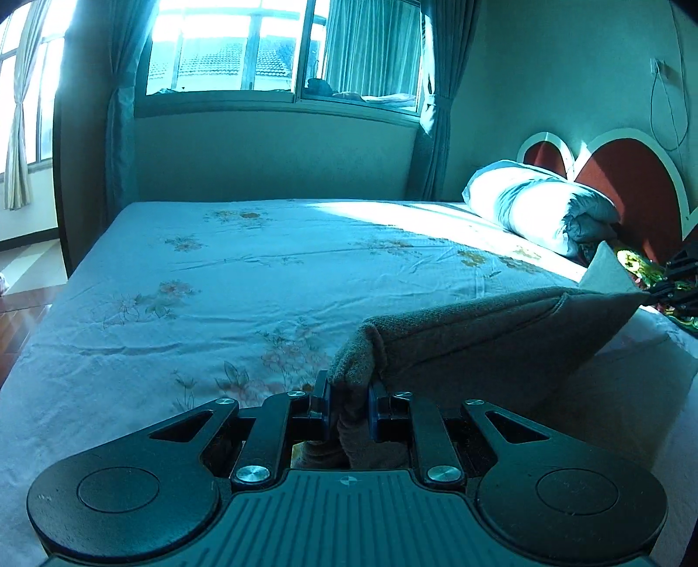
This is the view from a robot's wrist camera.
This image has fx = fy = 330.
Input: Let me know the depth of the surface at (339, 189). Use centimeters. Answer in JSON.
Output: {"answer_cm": 168.6}
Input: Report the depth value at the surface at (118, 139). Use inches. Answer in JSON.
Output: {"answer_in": 38.5}
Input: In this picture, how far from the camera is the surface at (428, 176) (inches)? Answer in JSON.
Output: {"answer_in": 70.8}
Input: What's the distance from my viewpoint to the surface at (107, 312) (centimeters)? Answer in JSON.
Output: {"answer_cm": 38.8}
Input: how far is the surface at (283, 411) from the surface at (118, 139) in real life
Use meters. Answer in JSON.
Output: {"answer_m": 1.478}
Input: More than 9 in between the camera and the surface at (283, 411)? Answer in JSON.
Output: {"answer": false}
